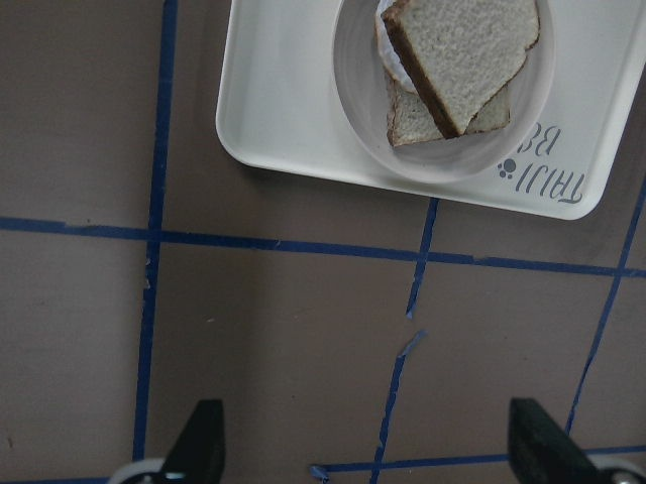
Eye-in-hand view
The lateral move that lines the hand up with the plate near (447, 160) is 9.4 cm right.
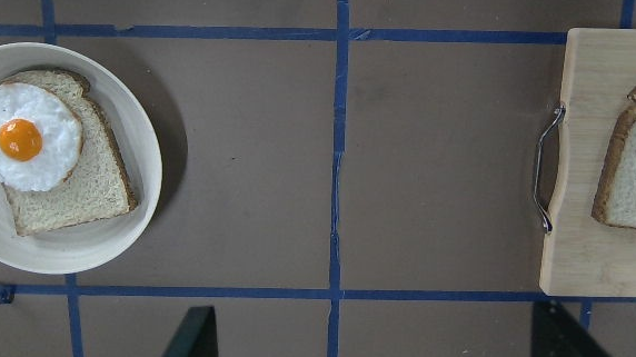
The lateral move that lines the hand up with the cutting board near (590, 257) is 21.7 cm right.
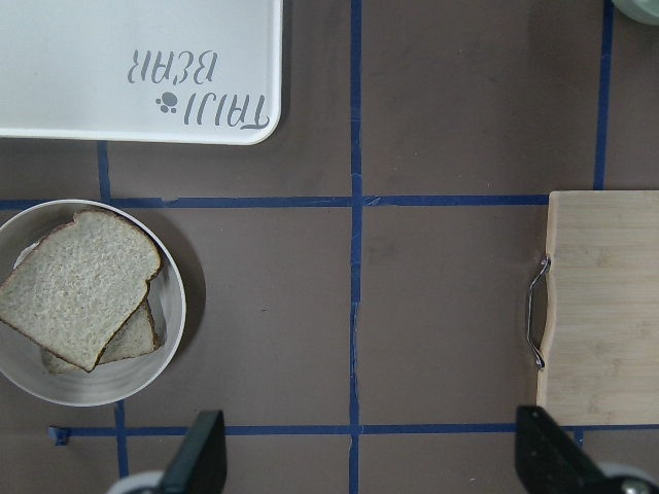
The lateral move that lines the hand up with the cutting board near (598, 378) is 25.5 cm right.
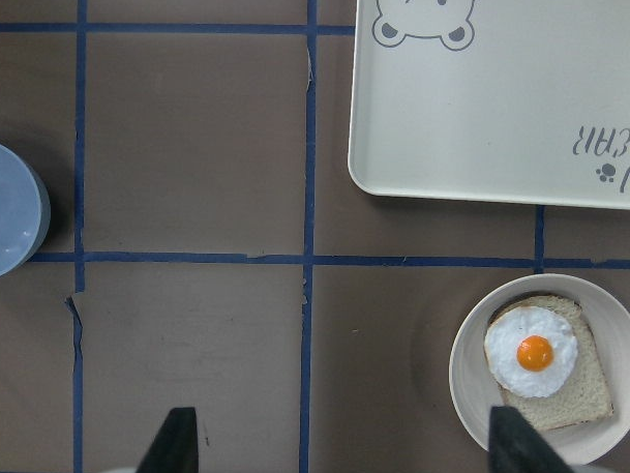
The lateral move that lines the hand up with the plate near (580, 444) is 26.9 cm right.
